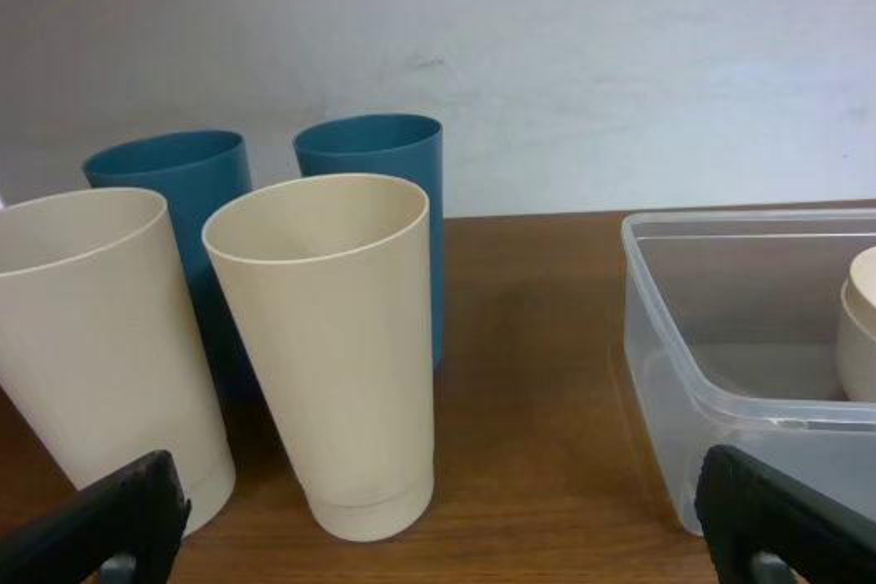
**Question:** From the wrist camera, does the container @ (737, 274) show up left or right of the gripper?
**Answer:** Right

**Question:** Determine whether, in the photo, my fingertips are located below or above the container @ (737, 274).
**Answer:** Below

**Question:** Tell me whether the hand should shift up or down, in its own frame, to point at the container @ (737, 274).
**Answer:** Down

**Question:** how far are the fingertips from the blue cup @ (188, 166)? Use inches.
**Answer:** About 9.8 in

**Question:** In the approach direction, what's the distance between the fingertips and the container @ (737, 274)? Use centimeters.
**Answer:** About 26.0 cm

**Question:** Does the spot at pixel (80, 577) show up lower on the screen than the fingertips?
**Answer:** Yes

